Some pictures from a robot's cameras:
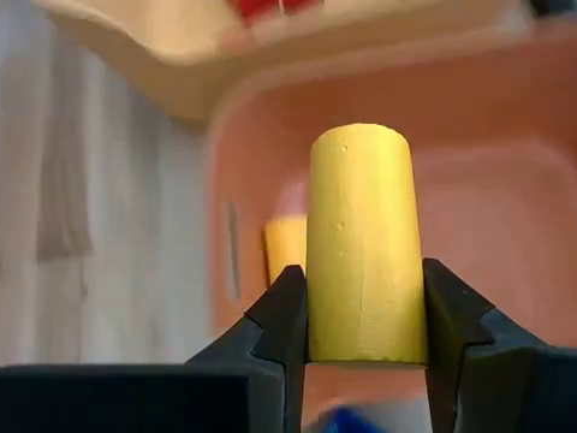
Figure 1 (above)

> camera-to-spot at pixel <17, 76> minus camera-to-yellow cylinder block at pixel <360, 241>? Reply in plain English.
The additional distance from the camera to the spot at pixel <17, 76>, beyond the yellow cylinder block at pixel <360, 241>, is 23 centimetres.
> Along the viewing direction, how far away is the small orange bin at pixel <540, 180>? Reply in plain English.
Relative to the camera, the small orange bin at pixel <540, 180> sits at a depth of 21 centimetres.
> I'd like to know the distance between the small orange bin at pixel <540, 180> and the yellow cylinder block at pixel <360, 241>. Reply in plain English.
The small orange bin at pixel <540, 180> and the yellow cylinder block at pixel <360, 241> are 18 centimetres apart.
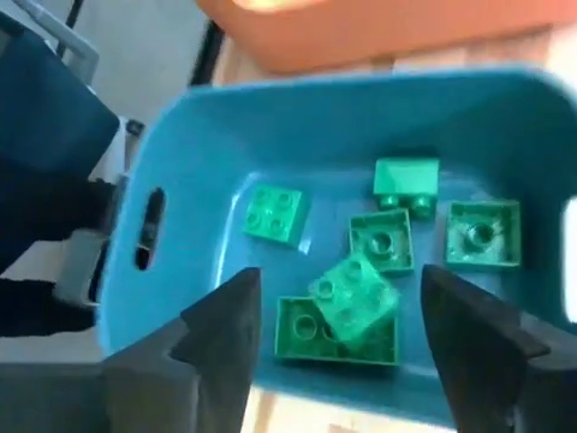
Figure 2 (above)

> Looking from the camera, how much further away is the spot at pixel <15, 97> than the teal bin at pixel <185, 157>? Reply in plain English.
The extra depth of the spot at pixel <15, 97> over the teal bin at pixel <185, 157> is 78 centimetres.
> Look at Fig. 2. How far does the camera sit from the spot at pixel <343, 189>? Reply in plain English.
The camera sees the spot at pixel <343, 189> at a depth of 24 centimetres.
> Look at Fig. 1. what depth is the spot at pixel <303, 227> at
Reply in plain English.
The camera is separated from the spot at pixel <303, 227> by 20 centimetres.
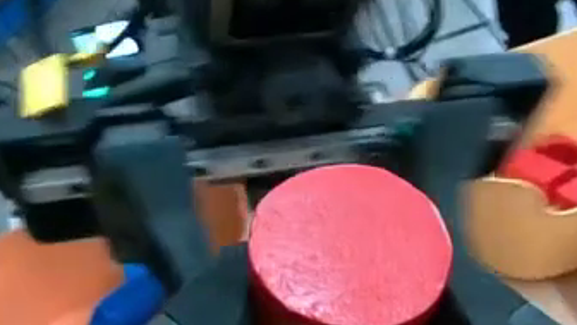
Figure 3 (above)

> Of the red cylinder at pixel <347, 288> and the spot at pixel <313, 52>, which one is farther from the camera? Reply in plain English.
As for the spot at pixel <313, 52> and the red cylinder at pixel <347, 288>, the farther away is the spot at pixel <313, 52>.
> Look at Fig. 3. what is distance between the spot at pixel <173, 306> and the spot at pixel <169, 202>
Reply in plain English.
The distance separating the spot at pixel <173, 306> and the spot at pixel <169, 202> is roughly 8 centimetres.
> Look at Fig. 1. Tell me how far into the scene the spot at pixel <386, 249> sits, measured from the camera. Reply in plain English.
Measured from the camera, the spot at pixel <386, 249> is 9 centimetres away.
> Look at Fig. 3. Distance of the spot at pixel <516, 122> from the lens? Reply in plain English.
Measured from the camera, the spot at pixel <516, 122> is 20 centimetres away.
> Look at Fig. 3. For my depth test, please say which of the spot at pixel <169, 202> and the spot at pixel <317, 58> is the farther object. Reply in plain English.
Of the pair the spot at pixel <169, 202> and the spot at pixel <317, 58>, the one farther out is the spot at pixel <317, 58>.
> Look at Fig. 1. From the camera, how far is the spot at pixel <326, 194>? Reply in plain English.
The z-distance from the camera to the spot at pixel <326, 194> is 10 centimetres.
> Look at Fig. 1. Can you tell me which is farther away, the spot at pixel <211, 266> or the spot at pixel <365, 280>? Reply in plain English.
Comparing the spot at pixel <211, 266> with the spot at pixel <365, 280>, the object at greater depth is the spot at pixel <211, 266>.
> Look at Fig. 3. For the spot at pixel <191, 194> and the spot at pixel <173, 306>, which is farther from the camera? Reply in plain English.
Of the two, the spot at pixel <191, 194> and the spot at pixel <173, 306>, the farther is the spot at pixel <191, 194>.
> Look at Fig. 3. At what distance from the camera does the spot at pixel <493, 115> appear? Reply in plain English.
Looking through the camera, the spot at pixel <493, 115> is about 18 centimetres away.
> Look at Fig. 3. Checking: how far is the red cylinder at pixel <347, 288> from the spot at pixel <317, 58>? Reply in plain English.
As the crow flies, the red cylinder at pixel <347, 288> to the spot at pixel <317, 58> is 11 centimetres.
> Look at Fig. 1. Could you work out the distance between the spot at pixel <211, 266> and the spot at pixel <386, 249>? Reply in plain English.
The real-world distance between the spot at pixel <211, 266> and the spot at pixel <386, 249> is approximately 8 centimetres.
